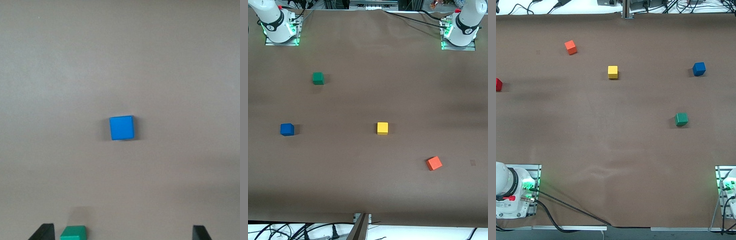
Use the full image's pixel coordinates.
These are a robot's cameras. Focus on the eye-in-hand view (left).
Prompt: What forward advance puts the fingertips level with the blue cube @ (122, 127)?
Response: 14.2 inches

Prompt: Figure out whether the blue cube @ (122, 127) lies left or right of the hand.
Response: left

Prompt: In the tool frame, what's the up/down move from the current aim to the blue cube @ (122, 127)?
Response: 2.3 inches up

